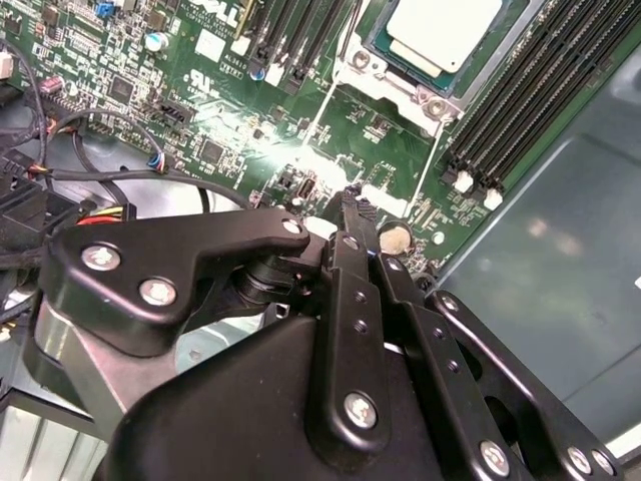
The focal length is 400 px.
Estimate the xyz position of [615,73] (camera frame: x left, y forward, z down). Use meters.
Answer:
(-0.149, 0.197, -0.082)

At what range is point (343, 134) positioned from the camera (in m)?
0.223

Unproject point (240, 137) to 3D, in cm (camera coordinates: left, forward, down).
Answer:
(4.5, 22.8, -5.7)

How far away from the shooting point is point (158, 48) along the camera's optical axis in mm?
199

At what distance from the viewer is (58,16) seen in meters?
0.202

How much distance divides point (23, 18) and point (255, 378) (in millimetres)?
240

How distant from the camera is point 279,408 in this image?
66 millimetres

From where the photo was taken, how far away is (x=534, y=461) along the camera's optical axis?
87mm

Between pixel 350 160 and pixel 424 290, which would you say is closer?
pixel 350 160

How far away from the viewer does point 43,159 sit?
0.737 feet

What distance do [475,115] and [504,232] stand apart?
2.64 inches

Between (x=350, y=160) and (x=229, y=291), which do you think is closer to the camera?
(x=229, y=291)

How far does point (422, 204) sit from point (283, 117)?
0.316 ft

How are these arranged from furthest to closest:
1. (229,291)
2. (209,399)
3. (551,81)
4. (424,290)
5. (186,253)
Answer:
1. (424,290)
2. (551,81)
3. (229,291)
4. (186,253)
5. (209,399)

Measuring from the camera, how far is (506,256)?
0.213 m

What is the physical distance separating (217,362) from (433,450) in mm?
43

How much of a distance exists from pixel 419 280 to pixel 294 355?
7.65 inches

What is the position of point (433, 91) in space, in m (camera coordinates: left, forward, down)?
(-0.060, 0.206, -0.076)

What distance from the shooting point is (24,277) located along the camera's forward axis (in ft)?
0.629

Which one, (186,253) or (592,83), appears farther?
(592,83)

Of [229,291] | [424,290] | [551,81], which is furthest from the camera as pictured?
[424,290]

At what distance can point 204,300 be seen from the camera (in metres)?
0.100

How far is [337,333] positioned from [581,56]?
0.201m
